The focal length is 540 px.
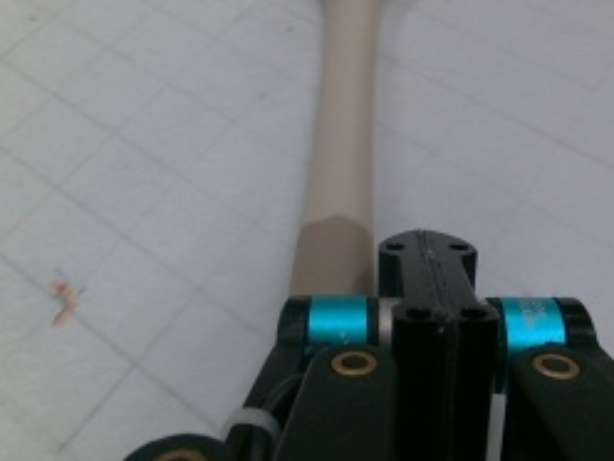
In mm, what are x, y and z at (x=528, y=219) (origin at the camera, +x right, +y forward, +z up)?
(51, 118, 3)

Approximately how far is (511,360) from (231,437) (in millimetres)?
36

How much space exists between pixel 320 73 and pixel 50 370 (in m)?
0.096

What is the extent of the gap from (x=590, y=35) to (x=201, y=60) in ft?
0.353

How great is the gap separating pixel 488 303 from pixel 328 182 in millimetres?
59

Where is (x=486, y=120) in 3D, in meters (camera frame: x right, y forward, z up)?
(0.046, 0.133, 0.028)

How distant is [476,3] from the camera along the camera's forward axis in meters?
0.153

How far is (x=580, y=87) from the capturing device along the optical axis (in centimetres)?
13.4

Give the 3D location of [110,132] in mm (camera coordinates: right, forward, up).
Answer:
(-50, 146, 25)

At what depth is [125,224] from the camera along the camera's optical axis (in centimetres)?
13.2

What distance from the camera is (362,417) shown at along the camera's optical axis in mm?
57

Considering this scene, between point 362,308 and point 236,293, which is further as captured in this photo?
point 236,293

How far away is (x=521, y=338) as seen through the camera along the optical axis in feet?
0.236

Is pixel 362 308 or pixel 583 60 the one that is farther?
pixel 583 60

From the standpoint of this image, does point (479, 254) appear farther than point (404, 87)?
No

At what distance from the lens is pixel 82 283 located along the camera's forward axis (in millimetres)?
126

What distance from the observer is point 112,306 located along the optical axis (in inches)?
4.81

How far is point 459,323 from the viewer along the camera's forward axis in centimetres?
6.9

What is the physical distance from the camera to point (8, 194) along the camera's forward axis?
14.1 cm

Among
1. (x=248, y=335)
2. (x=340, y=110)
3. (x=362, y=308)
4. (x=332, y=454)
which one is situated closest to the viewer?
(x=332, y=454)

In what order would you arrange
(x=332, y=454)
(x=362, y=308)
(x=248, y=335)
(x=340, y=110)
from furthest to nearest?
(x=340, y=110)
(x=248, y=335)
(x=362, y=308)
(x=332, y=454)

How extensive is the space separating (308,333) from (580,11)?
130 mm

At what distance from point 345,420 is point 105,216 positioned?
0.095m
